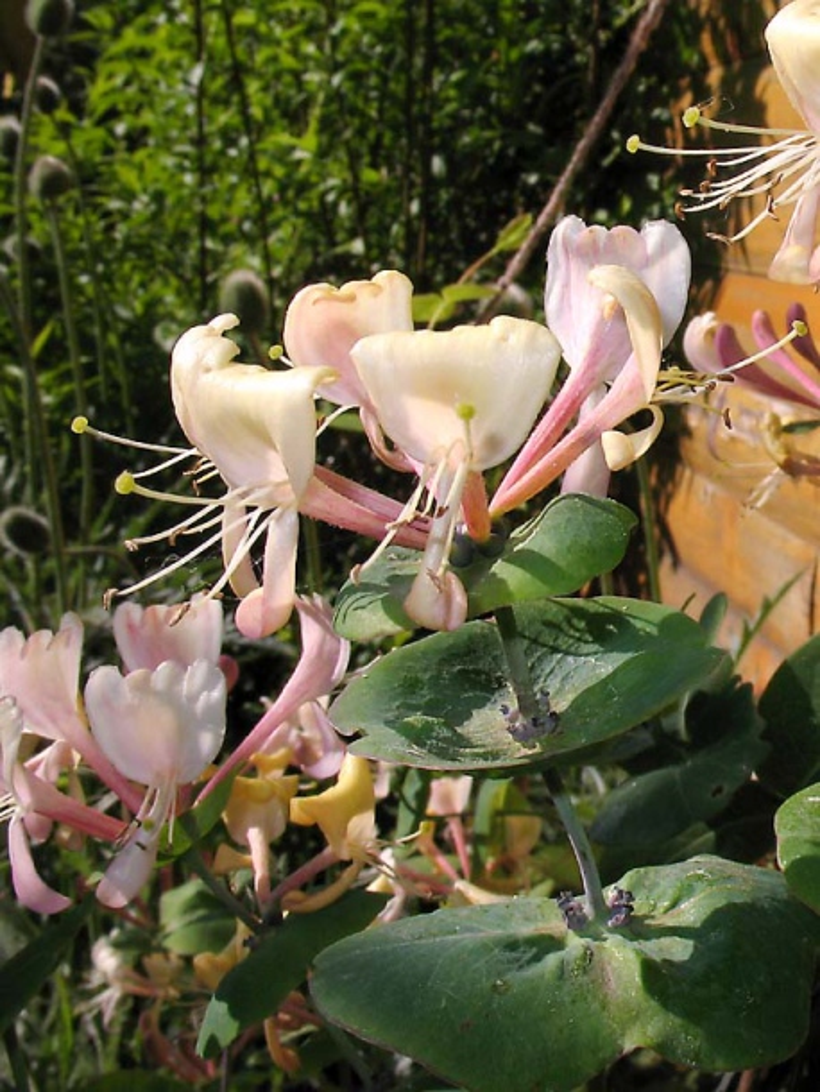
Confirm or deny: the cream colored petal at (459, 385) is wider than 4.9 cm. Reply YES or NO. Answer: NO.
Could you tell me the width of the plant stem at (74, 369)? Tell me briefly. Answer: Something like 0.3 cm.
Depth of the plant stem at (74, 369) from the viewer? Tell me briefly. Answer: Roughly 61.0 cm from the viewpoint.
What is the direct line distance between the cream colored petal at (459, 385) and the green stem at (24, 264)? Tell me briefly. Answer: Looks like 39.0 cm.
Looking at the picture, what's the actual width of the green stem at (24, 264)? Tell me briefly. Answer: I'd say 0.3 cm.
